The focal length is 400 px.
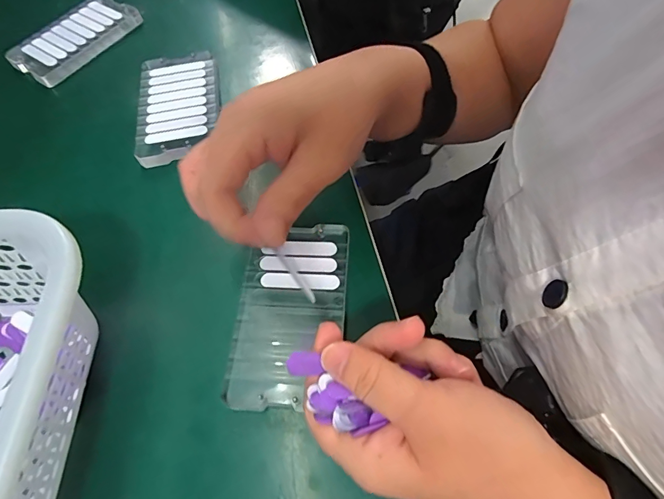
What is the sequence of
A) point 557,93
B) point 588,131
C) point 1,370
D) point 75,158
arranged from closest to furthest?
1. point 588,131
2. point 557,93
3. point 1,370
4. point 75,158

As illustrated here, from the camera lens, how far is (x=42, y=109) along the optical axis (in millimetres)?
372

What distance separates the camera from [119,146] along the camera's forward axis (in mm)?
342

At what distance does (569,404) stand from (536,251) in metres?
0.077

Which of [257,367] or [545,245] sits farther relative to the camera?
[257,367]

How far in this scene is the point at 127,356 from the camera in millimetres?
253

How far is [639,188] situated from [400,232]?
0.317 meters

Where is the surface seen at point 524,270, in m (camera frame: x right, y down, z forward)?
(0.105, 0.012, 0.219)

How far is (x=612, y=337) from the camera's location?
0.555 feet

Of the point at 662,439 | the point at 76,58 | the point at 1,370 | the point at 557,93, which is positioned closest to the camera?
the point at 662,439

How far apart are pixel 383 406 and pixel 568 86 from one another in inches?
7.07

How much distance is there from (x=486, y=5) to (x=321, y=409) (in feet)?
8.658

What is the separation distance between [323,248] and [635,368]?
0.569 feet

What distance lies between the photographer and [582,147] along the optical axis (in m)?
0.188

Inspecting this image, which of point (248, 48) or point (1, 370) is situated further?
point (248, 48)

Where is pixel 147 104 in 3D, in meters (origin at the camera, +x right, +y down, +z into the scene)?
(-0.159, -0.125, 0.345)

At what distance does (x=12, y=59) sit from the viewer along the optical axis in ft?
1.268

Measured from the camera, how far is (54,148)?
0.346 metres

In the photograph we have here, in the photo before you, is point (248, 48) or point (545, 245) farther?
point (248, 48)

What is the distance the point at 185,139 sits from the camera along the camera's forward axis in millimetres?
322

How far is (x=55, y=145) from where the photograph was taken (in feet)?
1.140

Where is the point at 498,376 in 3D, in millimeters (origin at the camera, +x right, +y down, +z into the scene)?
(125, 95, 299)

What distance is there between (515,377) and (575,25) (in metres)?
0.195
